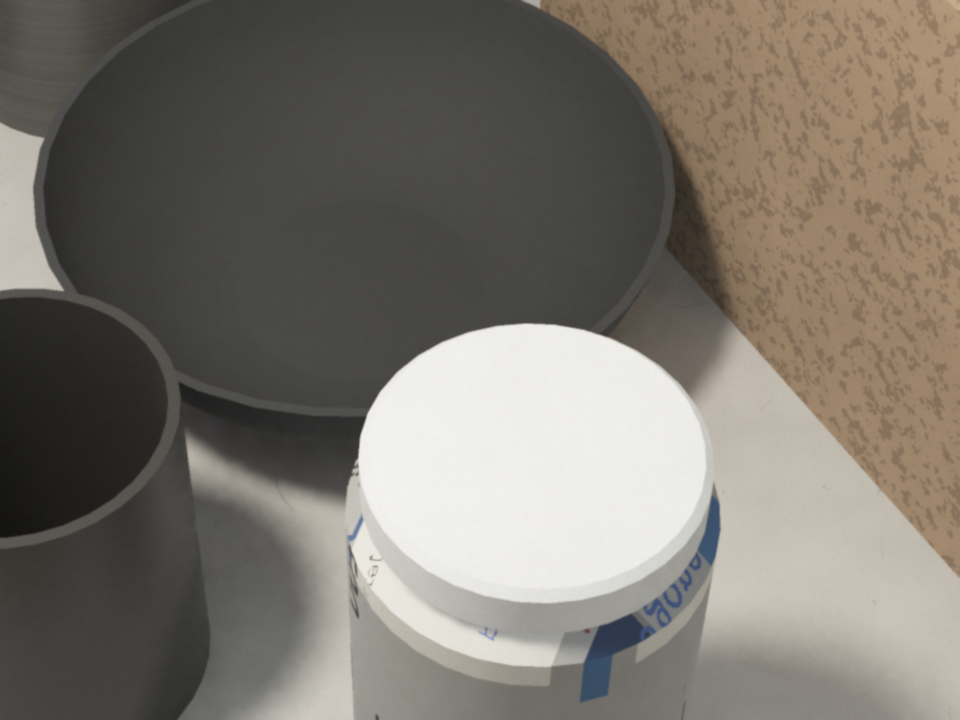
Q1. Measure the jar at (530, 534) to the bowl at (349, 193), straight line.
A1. ~28.7 cm

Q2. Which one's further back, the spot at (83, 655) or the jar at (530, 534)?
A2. The spot at (83, 655)

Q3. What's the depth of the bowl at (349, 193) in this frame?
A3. ~70.4 cm

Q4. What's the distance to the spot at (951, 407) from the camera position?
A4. ~58.3 cm

